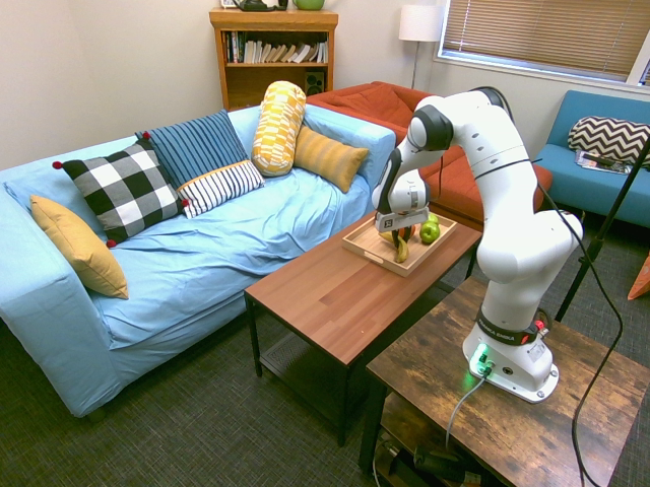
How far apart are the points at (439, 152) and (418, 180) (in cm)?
20.7
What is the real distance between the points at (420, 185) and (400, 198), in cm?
8.1
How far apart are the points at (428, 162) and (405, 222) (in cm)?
37.5
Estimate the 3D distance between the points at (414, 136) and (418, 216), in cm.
43.3
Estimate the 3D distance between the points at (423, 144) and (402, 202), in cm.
23.1
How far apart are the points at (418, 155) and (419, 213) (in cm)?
39.5
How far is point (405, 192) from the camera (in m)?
1.25
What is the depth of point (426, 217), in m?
1.46
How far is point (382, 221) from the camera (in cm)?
141.0
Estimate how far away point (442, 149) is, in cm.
106.0
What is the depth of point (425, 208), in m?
1.43
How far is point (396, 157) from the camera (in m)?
1.13
